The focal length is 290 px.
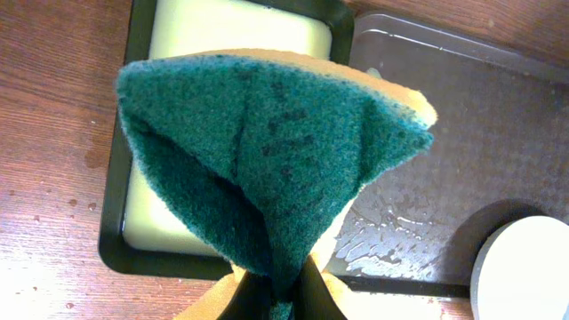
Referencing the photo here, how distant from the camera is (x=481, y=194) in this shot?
0.356m

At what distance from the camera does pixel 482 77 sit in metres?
0.345

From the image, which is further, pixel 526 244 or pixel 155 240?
pixel 526 244

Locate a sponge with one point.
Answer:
(266, 152)

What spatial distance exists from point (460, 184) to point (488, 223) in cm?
6.8

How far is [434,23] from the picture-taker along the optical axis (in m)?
0.330

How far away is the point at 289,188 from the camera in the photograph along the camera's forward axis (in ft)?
0.244

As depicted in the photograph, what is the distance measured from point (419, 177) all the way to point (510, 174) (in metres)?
0.132

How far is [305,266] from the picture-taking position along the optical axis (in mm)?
78

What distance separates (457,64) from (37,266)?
0.486 meters

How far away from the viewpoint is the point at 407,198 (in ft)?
1.103

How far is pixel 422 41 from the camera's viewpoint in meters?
0.324

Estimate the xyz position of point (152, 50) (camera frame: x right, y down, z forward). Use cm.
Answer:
(-12.5, -10.4, 27.0)

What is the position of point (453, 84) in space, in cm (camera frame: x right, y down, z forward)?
(19.9, -8.9, 33.8)

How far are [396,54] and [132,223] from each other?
0.327 meters

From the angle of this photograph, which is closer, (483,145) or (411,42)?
(411,42)

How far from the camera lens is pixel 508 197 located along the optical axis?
14.36 inches

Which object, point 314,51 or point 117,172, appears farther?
point 314,51
